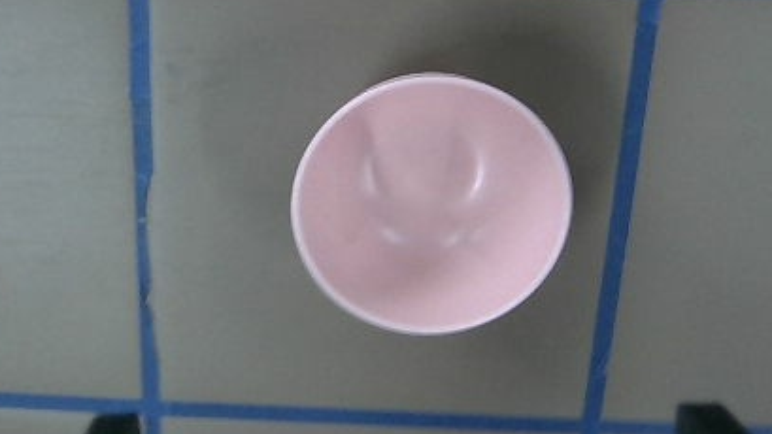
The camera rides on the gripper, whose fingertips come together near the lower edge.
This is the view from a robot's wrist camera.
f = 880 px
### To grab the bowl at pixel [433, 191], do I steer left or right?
Hmm, right.

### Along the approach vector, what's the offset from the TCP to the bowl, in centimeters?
Something like 26.8 cm.

